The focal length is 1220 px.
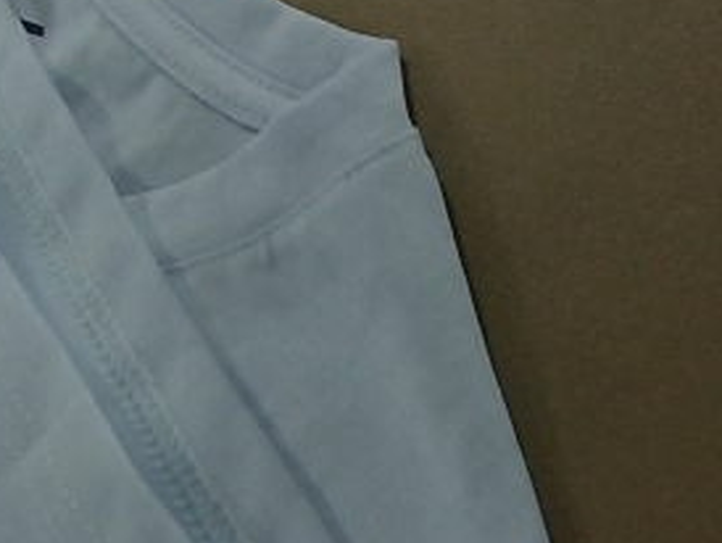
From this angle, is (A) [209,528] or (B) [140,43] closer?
(A) [209,528]

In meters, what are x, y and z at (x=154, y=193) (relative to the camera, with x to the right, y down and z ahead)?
(-0.040, -0.015, 0.237)

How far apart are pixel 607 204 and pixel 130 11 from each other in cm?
11.1

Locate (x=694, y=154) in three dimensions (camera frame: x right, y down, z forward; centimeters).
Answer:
(5.4, -1.9, 20.0)

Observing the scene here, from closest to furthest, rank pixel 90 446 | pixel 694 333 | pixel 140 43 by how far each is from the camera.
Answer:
pixel 694 333, pixel 90 446, pixel 140 43

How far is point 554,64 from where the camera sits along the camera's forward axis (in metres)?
0.213

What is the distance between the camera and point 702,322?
19.3 cm

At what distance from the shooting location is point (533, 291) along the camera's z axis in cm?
20.5

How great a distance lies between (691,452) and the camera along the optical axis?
0.619 feet

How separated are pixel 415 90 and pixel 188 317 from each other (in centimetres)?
5.9

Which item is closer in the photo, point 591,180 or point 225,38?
point 591,180

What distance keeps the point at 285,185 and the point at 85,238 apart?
44mm

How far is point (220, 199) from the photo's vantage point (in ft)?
0.756

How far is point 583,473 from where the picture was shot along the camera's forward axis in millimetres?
194

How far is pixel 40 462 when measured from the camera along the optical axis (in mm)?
229

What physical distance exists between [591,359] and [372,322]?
38mm

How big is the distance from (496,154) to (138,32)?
0.084 metres

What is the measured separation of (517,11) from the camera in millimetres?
219

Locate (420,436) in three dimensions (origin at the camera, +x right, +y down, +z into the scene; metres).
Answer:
(0.010, 0.027, 0.204)

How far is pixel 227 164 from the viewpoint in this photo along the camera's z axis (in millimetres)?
232

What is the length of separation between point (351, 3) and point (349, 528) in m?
0.097

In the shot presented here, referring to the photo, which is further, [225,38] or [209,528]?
[225,38]

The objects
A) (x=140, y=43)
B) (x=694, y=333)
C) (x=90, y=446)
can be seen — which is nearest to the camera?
(x=694, y=333)
